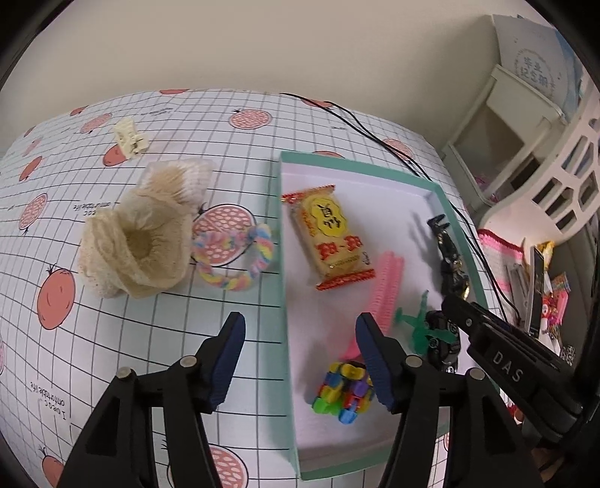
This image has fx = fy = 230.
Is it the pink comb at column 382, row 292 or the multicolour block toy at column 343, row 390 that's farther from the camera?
pink comb
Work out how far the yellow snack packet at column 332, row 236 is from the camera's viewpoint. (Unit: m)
0.191
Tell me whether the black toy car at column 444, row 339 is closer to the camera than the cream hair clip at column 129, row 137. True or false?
True.
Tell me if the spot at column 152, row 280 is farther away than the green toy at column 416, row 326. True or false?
False.
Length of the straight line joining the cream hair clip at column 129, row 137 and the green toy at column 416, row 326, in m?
0.376
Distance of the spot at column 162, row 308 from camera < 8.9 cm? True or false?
False.
